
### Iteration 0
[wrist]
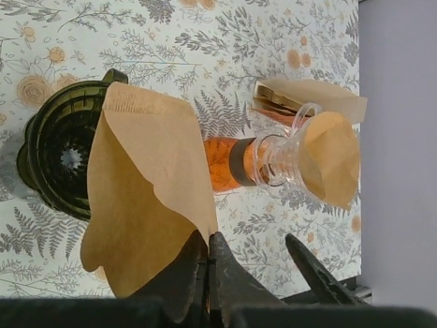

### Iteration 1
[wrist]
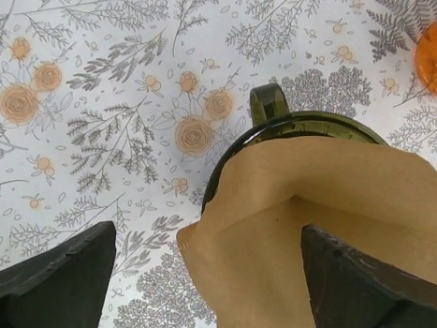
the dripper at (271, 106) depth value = 187 mm
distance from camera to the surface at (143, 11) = 377 mm
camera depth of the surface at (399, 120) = 392 mm
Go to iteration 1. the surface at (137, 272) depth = 375 mm
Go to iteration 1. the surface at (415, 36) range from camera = 393 mm
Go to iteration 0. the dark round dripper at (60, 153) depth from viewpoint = 320 mm
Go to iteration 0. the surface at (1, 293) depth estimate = 399 mm
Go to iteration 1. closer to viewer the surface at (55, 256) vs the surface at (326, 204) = the surface at (55, 256)
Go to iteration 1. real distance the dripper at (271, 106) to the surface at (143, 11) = 250 mm
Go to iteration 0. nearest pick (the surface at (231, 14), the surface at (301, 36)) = the surface at (231, 14)
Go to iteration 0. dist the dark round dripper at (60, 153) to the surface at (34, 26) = 212 mm
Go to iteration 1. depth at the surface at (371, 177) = 154 mm
